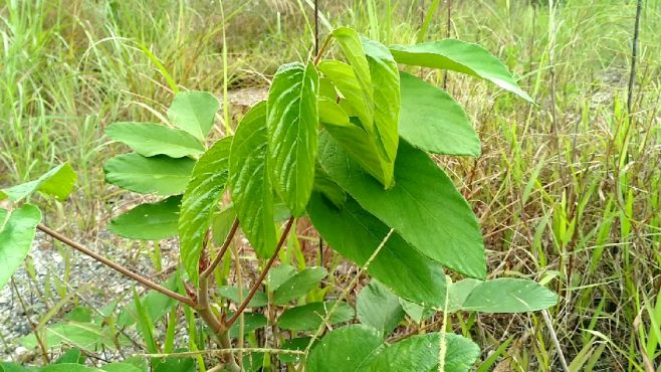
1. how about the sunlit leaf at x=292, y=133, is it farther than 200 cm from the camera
No
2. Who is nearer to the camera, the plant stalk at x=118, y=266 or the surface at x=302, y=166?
The surface at x=302, y=166
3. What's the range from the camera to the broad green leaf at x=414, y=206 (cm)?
~85.5 cm
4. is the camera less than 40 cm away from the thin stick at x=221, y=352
No
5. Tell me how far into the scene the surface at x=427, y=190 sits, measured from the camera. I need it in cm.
~86.3 cm
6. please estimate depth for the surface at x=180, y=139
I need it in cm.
~107.5 cm
